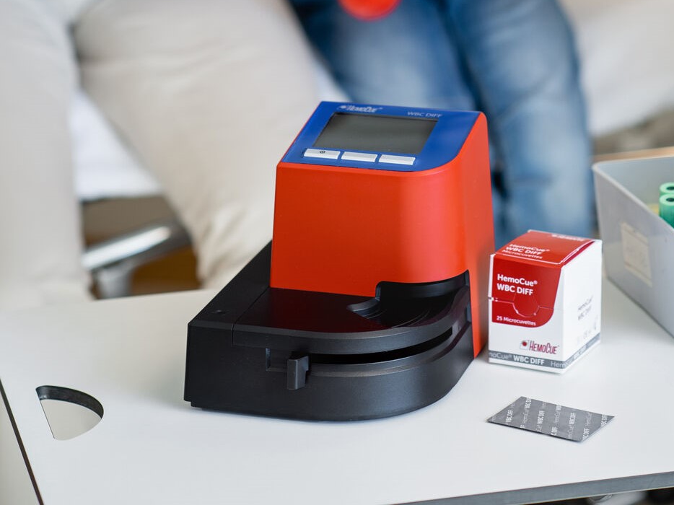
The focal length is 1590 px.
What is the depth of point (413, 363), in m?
0.94
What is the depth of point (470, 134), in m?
0.98
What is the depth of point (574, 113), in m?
1.69
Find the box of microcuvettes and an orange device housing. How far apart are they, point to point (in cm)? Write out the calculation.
Box of microcuvettes: at (545, 301), depth ≈ 96.9 cm
Orange device housing: at (387, 226), depth ≈ 95.6 cm
Offset in the image plane ≈ 10.7 cm
Depth offset = 96.9 − 95.6 = 1.3 cm
Distance = √(offset in the image plane² + depth offset²) = √(10.7² + 1.3²) = 10.8 cm
